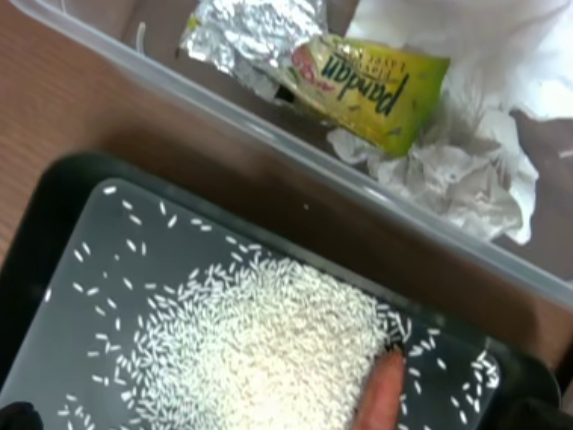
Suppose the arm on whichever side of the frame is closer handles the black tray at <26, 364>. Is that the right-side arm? no
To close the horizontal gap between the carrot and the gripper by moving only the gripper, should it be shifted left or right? right
